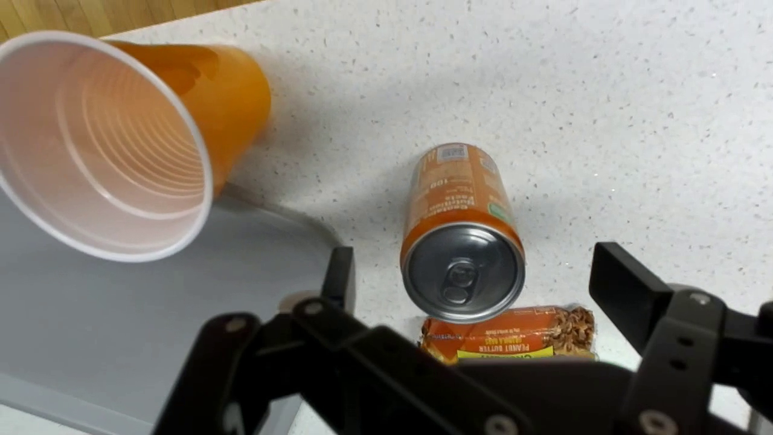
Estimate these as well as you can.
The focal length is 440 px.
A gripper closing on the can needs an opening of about 4.9 cm.
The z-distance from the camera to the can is 19.2 cm.
